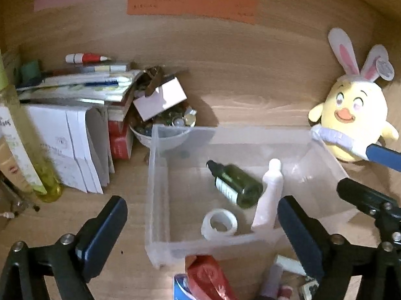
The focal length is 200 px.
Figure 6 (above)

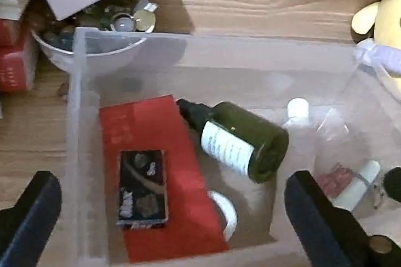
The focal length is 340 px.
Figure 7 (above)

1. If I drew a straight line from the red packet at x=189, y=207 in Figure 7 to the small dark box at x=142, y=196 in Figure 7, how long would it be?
2.8 centimeters
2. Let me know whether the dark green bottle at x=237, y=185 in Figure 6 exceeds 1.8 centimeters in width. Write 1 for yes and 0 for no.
1
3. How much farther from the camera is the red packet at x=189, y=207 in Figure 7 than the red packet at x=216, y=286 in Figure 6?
5.8 centimeters
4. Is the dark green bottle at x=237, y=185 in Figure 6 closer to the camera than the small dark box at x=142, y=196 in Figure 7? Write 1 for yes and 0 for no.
0
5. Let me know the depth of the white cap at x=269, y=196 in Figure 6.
25.0 centimeters
